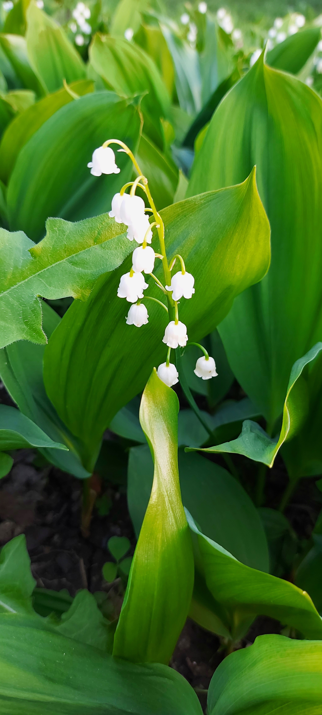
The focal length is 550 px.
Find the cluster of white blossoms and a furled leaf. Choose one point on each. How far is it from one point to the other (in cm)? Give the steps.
Cluster of white blossoms: at (147, 259), depth: about 15.6 cm
Furled leaf: at (124, 346), depth: about 20.0 cm
Gap across the image: about 2.5 cm
Depth gap = 20.0 - 15.6 = 4.4 cm
Distance = sqrt(gap across the image^2 + depth gap^2) = sqrt(2.5^2 + 4.4^2) = 5.1 cm
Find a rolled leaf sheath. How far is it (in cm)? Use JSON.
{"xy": [158, 543], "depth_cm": 15.4}
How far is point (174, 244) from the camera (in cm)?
18.7
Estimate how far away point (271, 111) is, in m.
0.213
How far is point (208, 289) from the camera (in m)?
0.194
